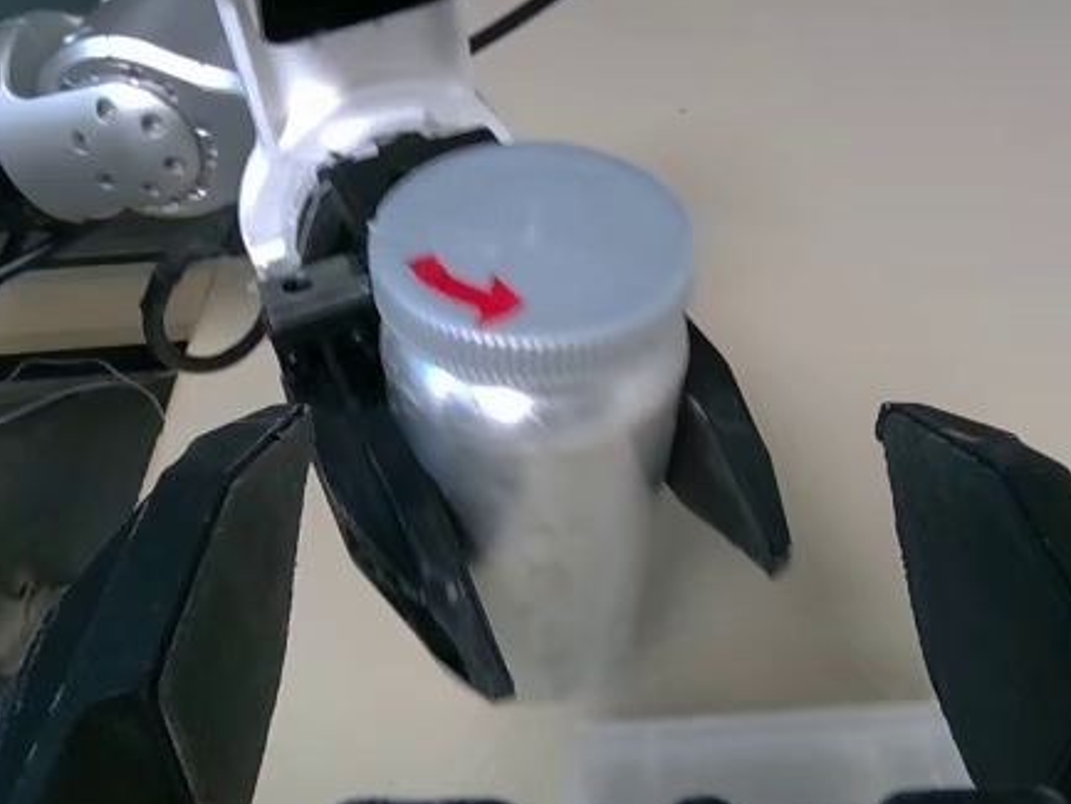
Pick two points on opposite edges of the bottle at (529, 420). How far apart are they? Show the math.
True span ~ 4.8 cm
Edges: (396, 420), (676, 420)
Apparent span = 676 - 396 = 280 px
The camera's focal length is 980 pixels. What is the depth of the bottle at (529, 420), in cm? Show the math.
Depth = focal length * true span / apparent span = 980 * 4.8 / 280 = 16.8 cm
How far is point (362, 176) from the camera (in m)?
0.20
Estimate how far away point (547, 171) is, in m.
0.17
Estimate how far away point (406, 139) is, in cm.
20.6
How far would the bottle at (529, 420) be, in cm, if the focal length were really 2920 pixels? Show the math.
Depth = focal length * true span / apparent span = 2920 * 4.8 / 280 = 50.1 cm
